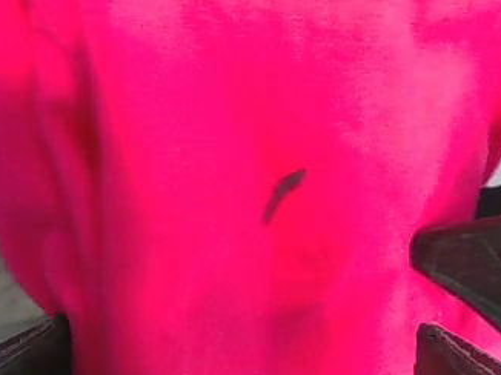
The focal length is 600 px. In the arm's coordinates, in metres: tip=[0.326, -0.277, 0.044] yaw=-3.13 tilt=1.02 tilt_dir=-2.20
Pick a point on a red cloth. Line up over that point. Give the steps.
Red cloth: at (226, 89)
Where the gripper would land: (209, 325)
Error right in the image ≈ 0.004 m
Error up in the image ≈ 0.061 m
Image right, in the arm's axes = (cos(yaw), sin(yaw)) = (cos(-3.13), sin(-3.13)) = (-1.000, -0.012)
Image up, in the arm's axes = (-sin(yaw), cos(yaw)) = (0.012, -1.000)
Move = error right · image right + error up · image up = 0.004 · (-1.000, -0.012) + 0.061 · (0.012, -1.000) = (-0.003, -0.061) m
Target = tip + move = (0.326, -0.277) + (-0.003, -0.061) = (0.323, -0.338) m
Length of the move = √((-0.003)² + (-0.061)²) = 0.061 m
Already lined up (within 0.02 m)? 0.061 ≥ 0.02, so no
